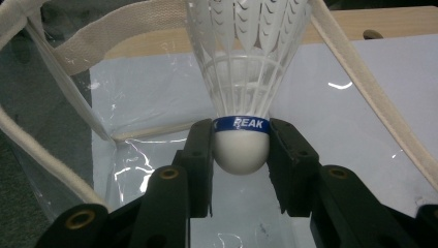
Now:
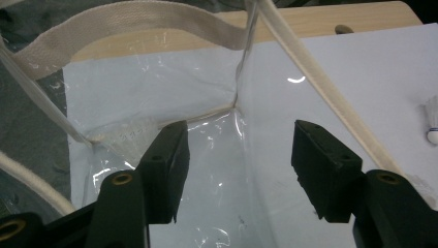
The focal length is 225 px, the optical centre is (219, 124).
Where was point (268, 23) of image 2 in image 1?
[316, 23]
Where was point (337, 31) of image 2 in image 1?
[365, 36]
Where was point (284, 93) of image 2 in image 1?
[310, 98]
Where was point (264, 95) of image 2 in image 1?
[289, 100]
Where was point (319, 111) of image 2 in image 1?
[346, 118]
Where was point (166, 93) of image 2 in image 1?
[190, 94]
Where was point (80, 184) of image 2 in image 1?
[101, 182]
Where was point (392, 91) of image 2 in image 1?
[425, 100]
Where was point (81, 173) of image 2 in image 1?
[103, 170]
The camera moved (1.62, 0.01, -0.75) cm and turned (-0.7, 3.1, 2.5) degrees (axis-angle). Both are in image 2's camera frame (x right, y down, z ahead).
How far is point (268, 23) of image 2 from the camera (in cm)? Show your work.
Same point in image 1: (316, 23)
Lens distortion: small
Corrected for the turn = (316, 23) rotated by (0.7, -3.1, -2.5) degrees = (298, 18)
Disparity in x = 298 − 268 = 30 px
Pixels from centre = 298 − 219 = 79 px
Depth = (focal length × move right − pixels from centre × move ahead) / disparity = (225 × 1.62 − 79 × (-0.75)) / 30 = (364.5 − (-59.25)) / 30 = 423.75 / 30 = 14.1 cm
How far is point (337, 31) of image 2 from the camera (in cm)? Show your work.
Same point in image 1: (365, 36)
Lens distortion: small
Corrected for the turn = (365, 36) rotated by (0.7, -3.1, -2.5) degrees = (345, 30)
Disparity in x = 345 − 337 = 8 px, too small to triangulate
Estimated depth ≈ 49.6 cm
